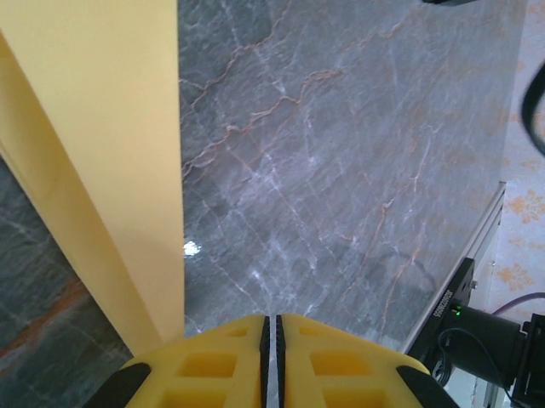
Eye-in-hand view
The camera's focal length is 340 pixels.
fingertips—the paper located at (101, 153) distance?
Approx. 0.063m
